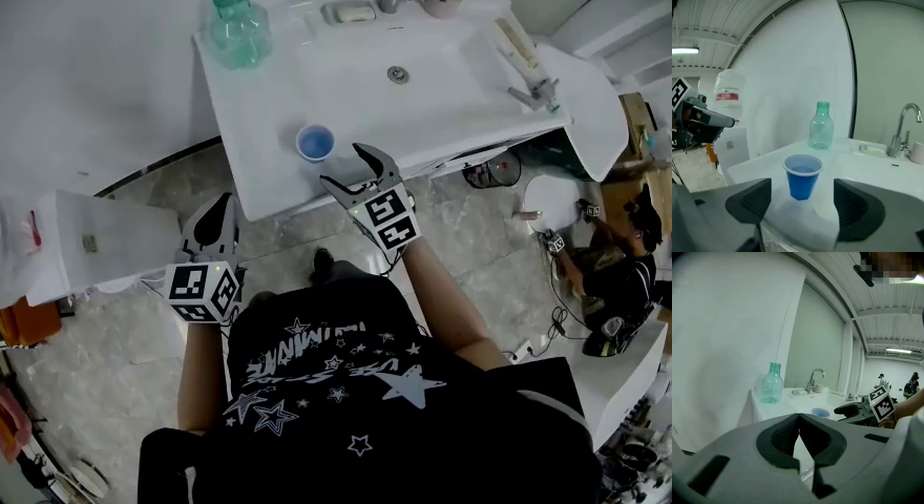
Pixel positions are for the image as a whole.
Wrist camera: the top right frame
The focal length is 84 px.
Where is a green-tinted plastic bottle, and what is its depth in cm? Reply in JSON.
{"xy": [820, 126], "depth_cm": 41.1}
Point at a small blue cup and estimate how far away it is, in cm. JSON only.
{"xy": [803, 176], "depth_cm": 12.2}
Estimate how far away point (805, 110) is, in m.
0.603
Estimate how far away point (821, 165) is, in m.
0.145
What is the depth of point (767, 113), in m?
0.870
